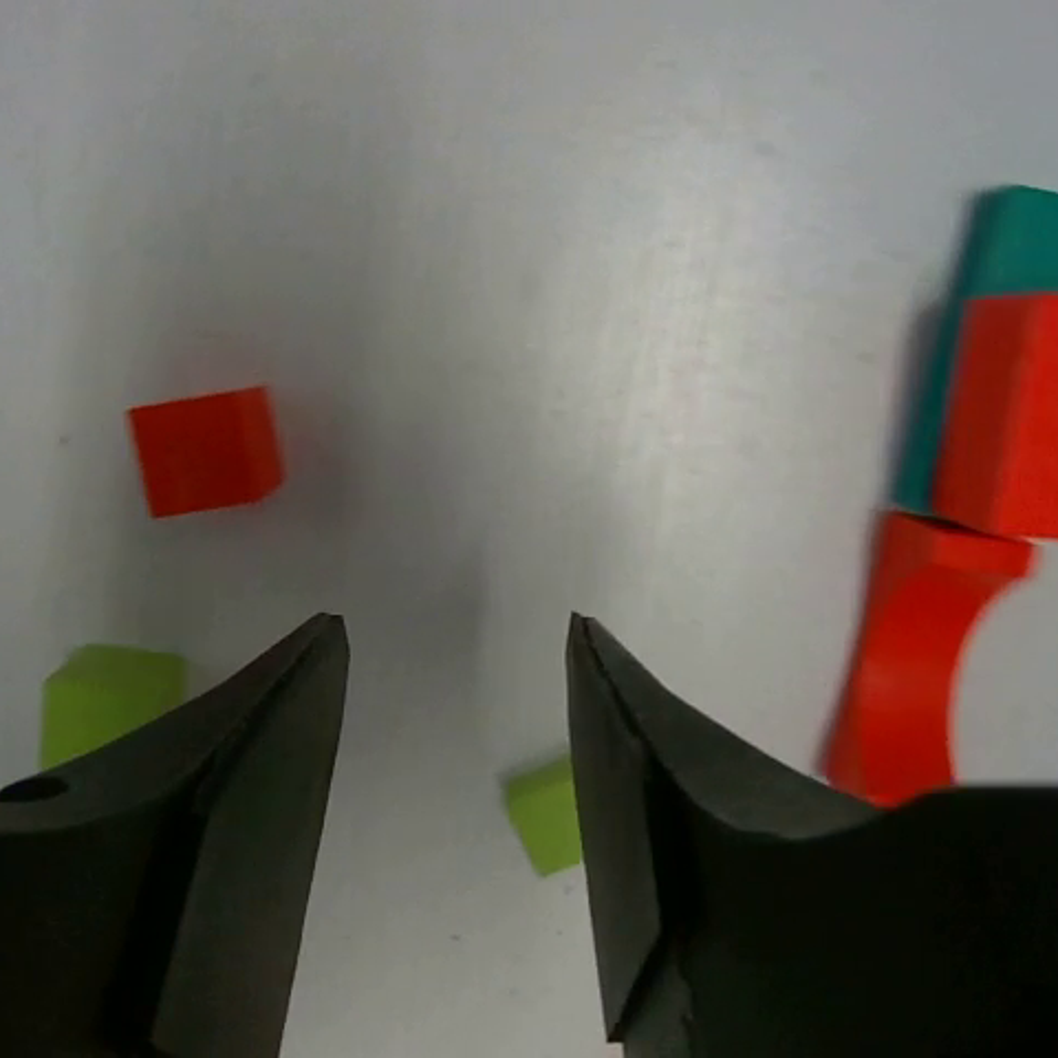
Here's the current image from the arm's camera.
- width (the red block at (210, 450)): 31 millimeters.
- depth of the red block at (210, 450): 188 millimeters.
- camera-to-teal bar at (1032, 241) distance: 192 millimeters.
